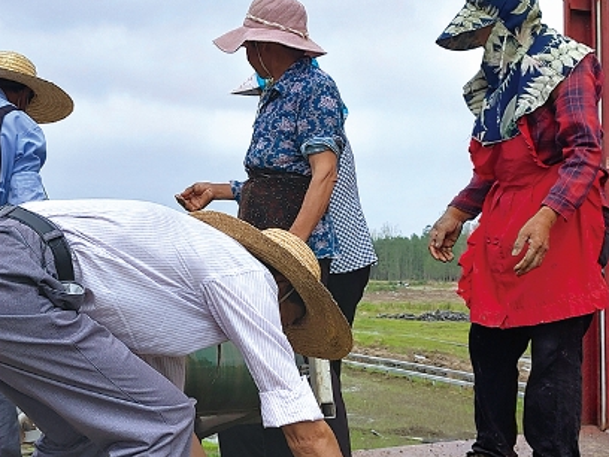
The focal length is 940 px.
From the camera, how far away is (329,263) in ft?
11.4

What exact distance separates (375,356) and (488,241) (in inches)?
458

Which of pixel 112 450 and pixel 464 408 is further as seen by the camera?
pixel 464 408

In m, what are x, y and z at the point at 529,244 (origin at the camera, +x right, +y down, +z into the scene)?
(0.77, 0.06, 3.39)

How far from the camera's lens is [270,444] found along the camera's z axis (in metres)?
3.74

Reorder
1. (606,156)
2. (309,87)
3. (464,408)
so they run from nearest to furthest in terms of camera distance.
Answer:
1. (309,87)
2. (606,156)
3. (464,408)

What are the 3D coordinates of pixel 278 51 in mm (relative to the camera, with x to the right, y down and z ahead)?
(-99, -640, 3453)

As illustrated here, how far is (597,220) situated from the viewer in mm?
3584

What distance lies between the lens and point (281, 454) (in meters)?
3.66

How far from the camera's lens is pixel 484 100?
386cm

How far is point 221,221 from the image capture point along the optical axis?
2678 millimetres

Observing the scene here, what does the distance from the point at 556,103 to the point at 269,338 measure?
5.57 ft

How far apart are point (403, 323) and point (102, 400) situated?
20905 millimetres

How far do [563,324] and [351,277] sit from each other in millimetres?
784

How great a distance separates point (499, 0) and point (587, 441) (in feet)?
7.04

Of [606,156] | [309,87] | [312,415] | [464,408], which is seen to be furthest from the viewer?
[464,408]

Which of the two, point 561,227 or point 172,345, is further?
point 561,227

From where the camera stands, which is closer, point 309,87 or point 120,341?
point 120,341

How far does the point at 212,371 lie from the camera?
3.21 meters

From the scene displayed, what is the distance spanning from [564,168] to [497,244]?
0.40 metres

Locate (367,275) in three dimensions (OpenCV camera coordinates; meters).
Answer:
(0.23, 0.17, 3.54)

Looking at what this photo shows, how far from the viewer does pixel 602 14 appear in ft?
15.9

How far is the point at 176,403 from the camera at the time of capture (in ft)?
7.97
